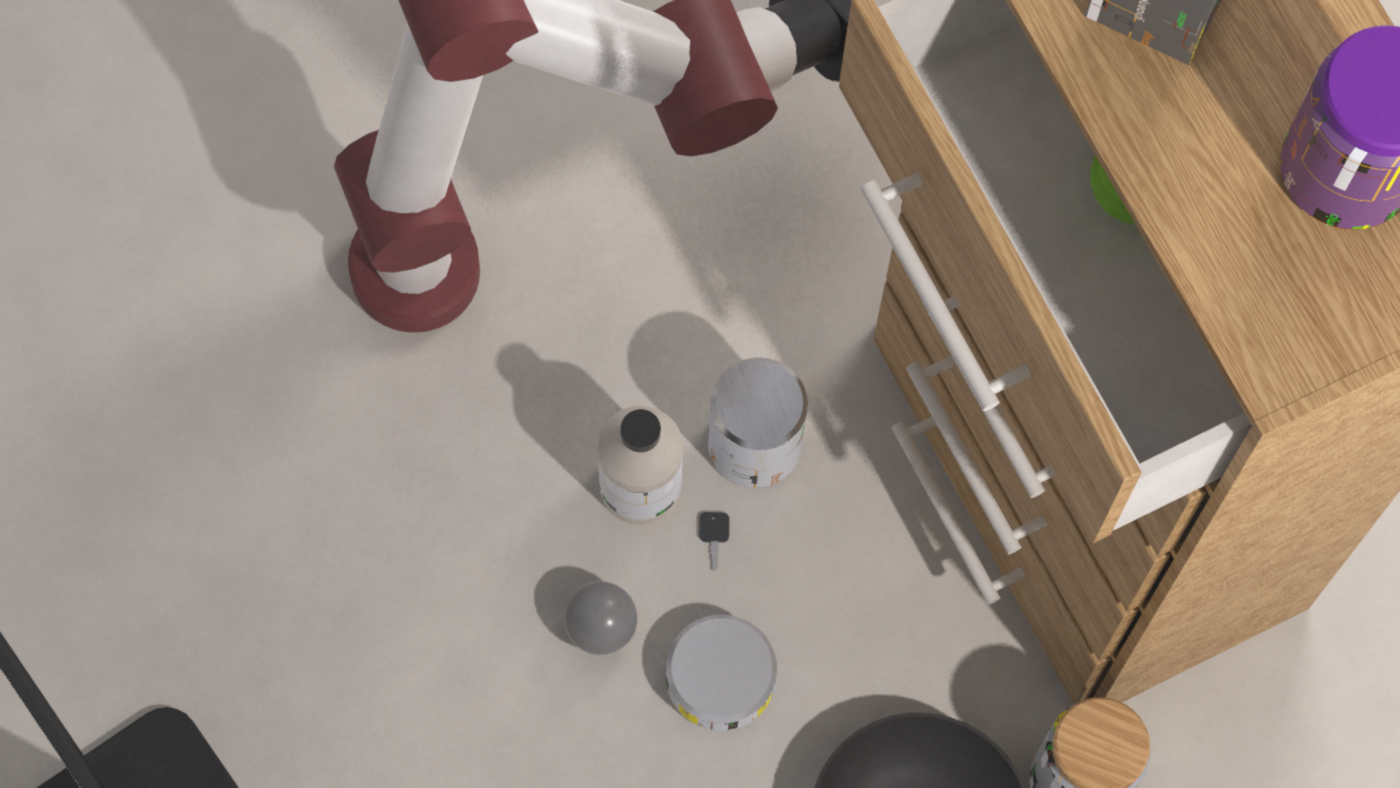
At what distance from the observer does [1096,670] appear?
2467 mm

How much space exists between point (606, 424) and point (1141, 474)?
69.7cm

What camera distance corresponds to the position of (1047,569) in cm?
246.6

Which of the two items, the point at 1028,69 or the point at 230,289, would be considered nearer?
the point at 1028,69

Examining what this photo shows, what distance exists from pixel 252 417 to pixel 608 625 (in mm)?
341

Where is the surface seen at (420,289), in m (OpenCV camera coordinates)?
(-0.220, -0.082, 2.629)

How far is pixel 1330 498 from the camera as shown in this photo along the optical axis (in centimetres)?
218.8

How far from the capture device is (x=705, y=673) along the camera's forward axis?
100.21 inches

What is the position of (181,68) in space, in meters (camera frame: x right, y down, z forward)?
(-0.424, -0.266, 2.730)

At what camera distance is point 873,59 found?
199.1 cm

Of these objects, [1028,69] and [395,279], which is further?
[395,279]

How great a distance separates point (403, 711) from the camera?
2567 mm

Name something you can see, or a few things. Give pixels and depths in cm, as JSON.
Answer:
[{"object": "can", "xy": [757, 422], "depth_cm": 253.0}, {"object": "key", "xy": [714, 532], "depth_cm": 261.3}]

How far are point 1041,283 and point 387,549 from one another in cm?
73.6

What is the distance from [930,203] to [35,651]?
36.05 inches

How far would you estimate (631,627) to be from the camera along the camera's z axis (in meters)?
2.550

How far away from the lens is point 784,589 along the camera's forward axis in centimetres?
260.3
